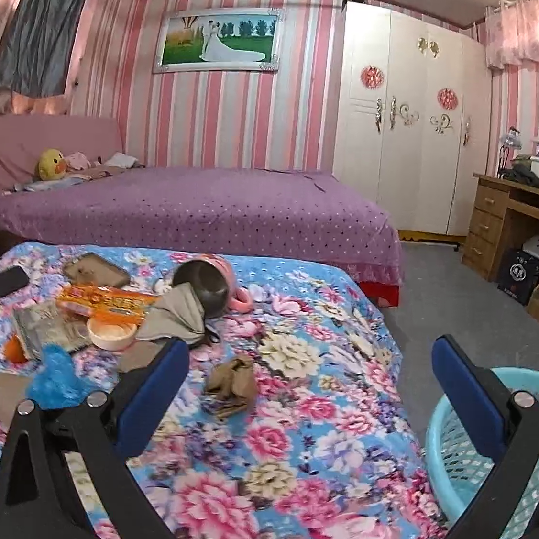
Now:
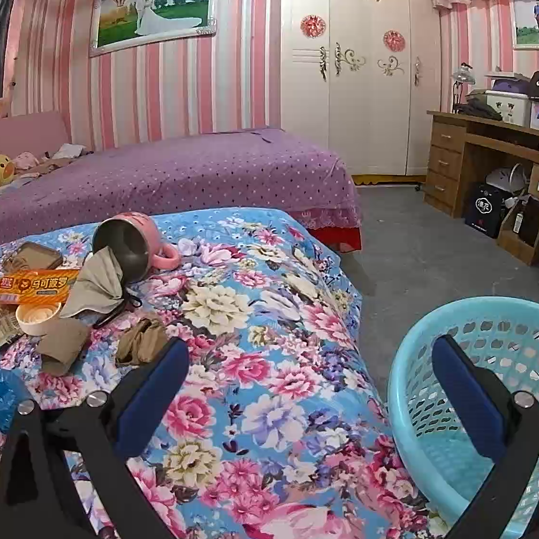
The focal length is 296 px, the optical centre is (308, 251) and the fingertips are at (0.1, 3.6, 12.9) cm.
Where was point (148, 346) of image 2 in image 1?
[241, 383]
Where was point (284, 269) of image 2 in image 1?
[346, 327]
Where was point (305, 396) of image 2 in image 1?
[364, 434]
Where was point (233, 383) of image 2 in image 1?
[306, 419]
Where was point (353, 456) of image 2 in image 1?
[398, 481]
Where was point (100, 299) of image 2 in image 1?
[179, 330]
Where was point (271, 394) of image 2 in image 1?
[338, 430]
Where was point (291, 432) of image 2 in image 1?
[352, 460]
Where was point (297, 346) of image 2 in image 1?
[359, 395]
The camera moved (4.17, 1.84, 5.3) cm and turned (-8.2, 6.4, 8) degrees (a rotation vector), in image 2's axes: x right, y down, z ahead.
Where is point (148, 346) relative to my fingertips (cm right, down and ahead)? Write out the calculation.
In image 1: (241, 383)
Lens distortion: too large to triangulate
Depth ~ 16.9 cm
Right of the camera ~ -10.7 cm
Down from the camera ~ 6.3 cm
Offset = (right, down, depth) - fingertips = (-10.7, 6.3, 16.9) - (0.1, 3.6, 12.9) = (-10.8, 2.7, 4.0) cm
Would closing now pinch that exact spot? no
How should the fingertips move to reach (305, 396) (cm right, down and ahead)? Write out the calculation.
In image 1: (364, 434)
Lens distortion: too large to triangulate
Depth ~ 17.5 cm
Right of the camera ~ -0.2 cm
Down from the camera ~ 9.4 cm
Offset = (right, down, depth) - fingertips = (-0.2, 9.4, 17.5) - (0.1, 3.6, 12.9) = (-0.3, 5.8, 4.6) cm
Would closing now pinch that exact spot? no
